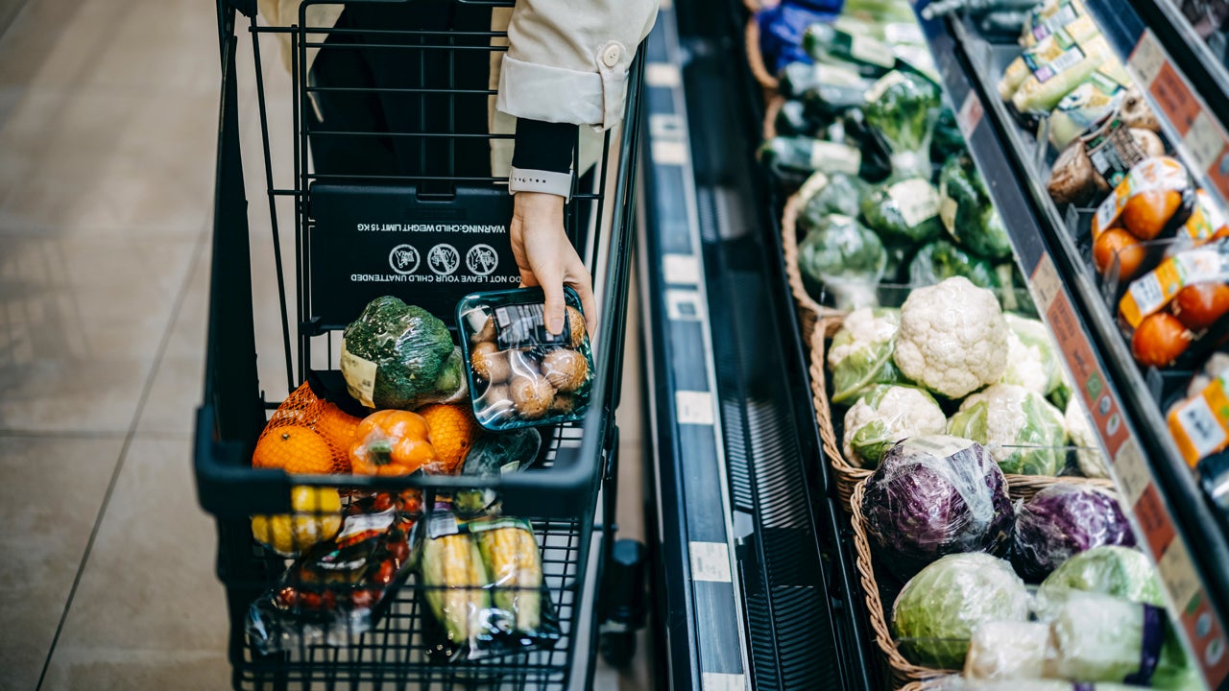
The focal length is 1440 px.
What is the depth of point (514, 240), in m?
1.690
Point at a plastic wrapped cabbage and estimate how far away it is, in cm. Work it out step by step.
Pixel: (935, 503)
Endpoints: (867, 523), (1005, 484)
Apparent size = √((1005 - 867)² + (523 - 484)²) = 143 px
Physical size ≈ 17.3 cm
Depth = focal length · physical size / apparent size = 1440 · 17.3 / 143 = 174.2 cm
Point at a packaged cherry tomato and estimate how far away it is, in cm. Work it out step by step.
Pixel: (338, 582)
Endpoints: (261, 652), (407, 516)
Apparent size = √((407 - 261)² + (652 - 516)²) = 200 px
Physical size ≈ 19.8 cm
Depth = focal length · physical size / apparent size = 1440 · 19.8 / 200 = 142.6 cm
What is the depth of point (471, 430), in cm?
163.5
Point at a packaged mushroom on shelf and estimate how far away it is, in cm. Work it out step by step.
Pixel: (523, 359)
Endpoints: (482, 293), (563, 420)
Apparent size = √((563 - 482)² + (420 - 293)²) = 151 px
Physical size ≈ 16.9 cm
Depth = focal length · physical size / apparent size = 1440 · 16.9 / 151 = 161.2 cm
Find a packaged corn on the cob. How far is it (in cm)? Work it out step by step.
Pixel: (483, 586)
Endpoints: (444, 503), (513, 651)
Apparent size = √((513 - 444)² + (651 - 503)²) = 163 px
Physical size ≈ 16.7 cm
Depth = focal length · physical size / apparent size = 1440 · 16.7 / 163 = 147.5 cm
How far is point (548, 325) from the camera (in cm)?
162.0
